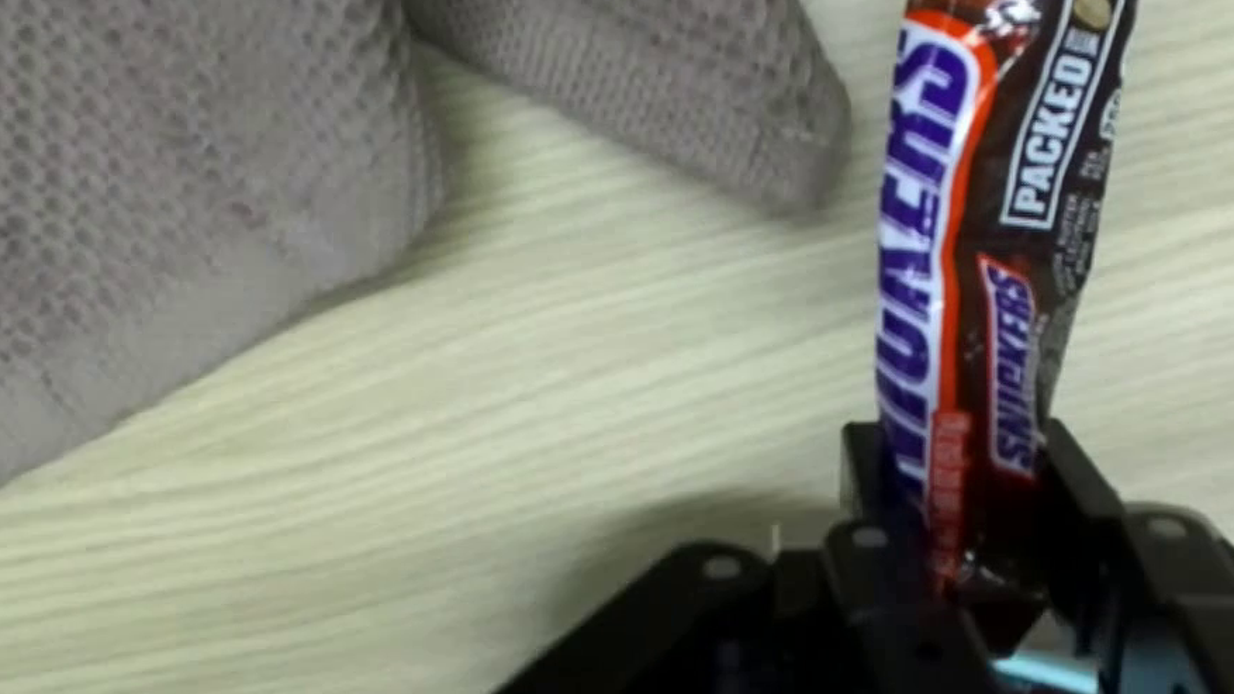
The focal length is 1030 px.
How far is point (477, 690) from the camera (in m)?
0.245
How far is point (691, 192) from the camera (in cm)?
22.3
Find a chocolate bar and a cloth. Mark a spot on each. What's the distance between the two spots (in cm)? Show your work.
Chocolate bar: pixel (1002, 163), depth: about 13.2 cm
Cloth: pixel (141, 192), depth: about 22.3 cm
Gap in the image plane: about 16.7 cm
Depth gap = 22.3 - 13.2 = 9.1 cm
Distance = sqrt(gap in the image plane^2 + depth gap^2) = sqrt(16.7^2 + 9.1^2) = 19.0 cm
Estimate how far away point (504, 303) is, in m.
0.229
